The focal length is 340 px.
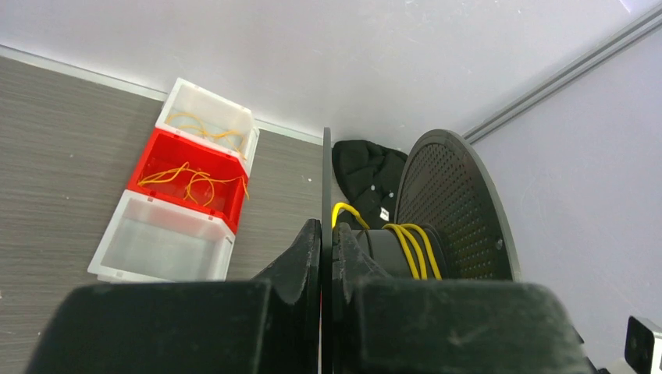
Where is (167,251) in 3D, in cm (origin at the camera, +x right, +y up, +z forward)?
(-26.2, -10.0, 53.8)

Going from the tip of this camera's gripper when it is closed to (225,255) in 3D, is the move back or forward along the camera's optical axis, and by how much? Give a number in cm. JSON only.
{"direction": "forward", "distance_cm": 40.0}

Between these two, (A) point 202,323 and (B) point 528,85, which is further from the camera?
(B) point 528,85

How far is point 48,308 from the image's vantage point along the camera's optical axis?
0.431 meters

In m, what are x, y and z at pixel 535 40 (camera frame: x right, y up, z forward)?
(0.412, 0.298, 0.670)

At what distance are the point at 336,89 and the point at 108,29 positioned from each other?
422mm

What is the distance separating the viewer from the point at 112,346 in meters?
0.030

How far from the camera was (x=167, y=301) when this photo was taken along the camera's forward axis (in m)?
0.033

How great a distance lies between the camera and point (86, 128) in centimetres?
55.4

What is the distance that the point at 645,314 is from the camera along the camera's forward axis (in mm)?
583

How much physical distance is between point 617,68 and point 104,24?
96.1 cm

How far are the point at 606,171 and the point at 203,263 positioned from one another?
2.578 feet

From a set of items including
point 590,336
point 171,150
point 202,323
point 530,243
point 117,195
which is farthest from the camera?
point 530,243

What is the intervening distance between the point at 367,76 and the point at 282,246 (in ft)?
1.282

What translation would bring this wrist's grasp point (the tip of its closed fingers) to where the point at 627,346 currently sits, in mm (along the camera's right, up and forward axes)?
(266, -122, 148)

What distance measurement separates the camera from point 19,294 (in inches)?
16.61

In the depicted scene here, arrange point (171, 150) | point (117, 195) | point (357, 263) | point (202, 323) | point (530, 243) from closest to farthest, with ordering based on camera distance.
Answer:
point (202, 323), point (357, 263), point (117, 195), point (171, 150), point (530, 243)

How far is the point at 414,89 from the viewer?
755 mm

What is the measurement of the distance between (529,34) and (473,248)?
697 mm

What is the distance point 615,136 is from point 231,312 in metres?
0.860

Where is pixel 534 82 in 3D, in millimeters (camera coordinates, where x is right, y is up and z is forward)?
(474, 247, 778)

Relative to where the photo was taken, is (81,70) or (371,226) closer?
(81,70)

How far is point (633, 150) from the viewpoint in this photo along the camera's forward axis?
63.5cm

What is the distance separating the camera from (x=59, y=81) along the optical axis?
56.5 centimetres

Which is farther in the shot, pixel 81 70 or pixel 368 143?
pixel 368 143

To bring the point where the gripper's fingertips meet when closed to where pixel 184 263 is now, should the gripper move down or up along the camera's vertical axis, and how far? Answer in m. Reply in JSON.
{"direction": "down", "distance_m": 0.104}

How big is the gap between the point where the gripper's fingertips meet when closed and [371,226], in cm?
64.9
